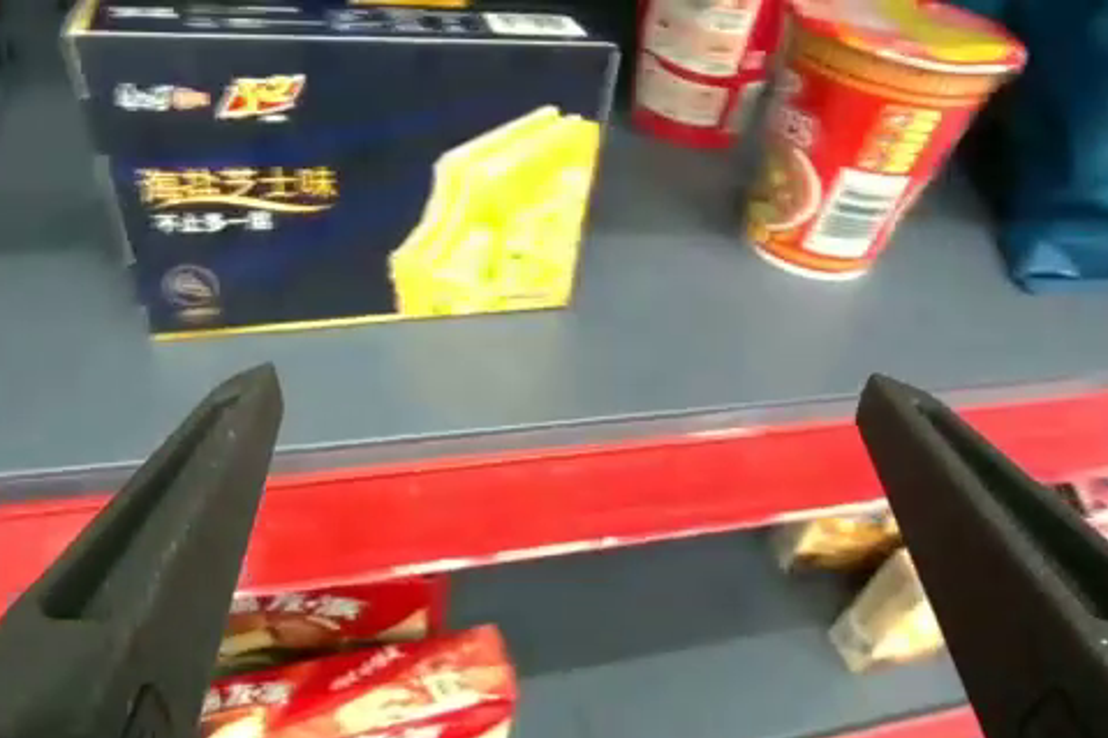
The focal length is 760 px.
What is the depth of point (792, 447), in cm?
29.8
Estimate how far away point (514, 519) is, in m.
0.273
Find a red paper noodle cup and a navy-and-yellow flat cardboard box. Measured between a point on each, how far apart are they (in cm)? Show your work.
Red paper noodle cup: pixel (861, 151), depth ≈ 32.0 cm
Navy-and-yellow flat cardboard box: pixel (341, 197), depth ≈ 26.5 cm
Difference across the image ≈ 21.0 cm
Depth difference = 32.0 - 26.5 = 5.5 cm
Straight-line distance = √(difference across the image² + depth difference²) = √(21.0² + 5.5²) = 21.7 cm
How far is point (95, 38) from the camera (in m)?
0.207
